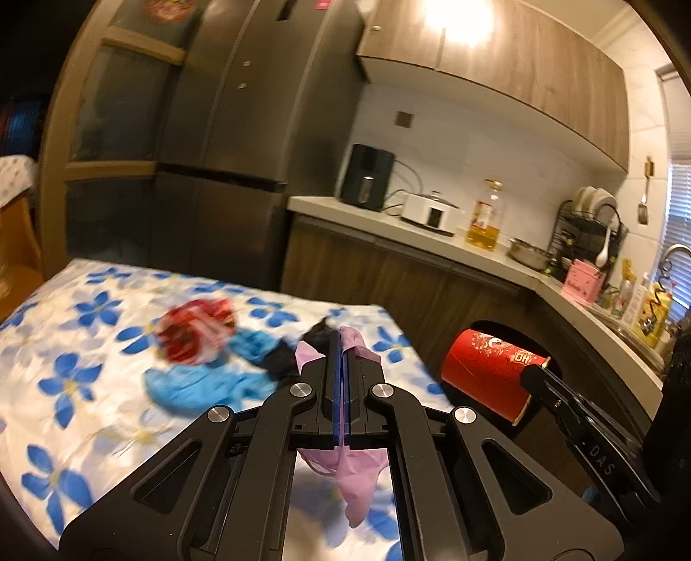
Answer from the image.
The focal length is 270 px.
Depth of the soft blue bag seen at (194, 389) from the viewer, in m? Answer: Maybe 0.212 meters.
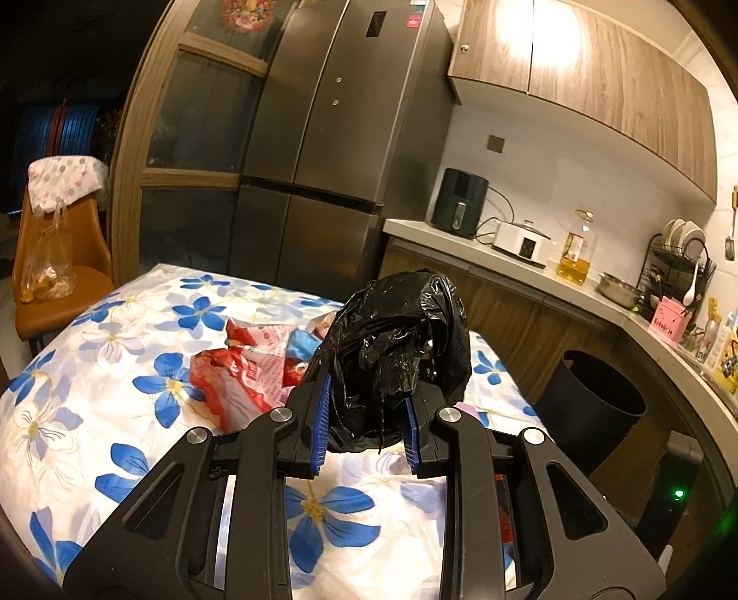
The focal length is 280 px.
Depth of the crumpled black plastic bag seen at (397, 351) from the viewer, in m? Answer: Maybe 0.103 meters.
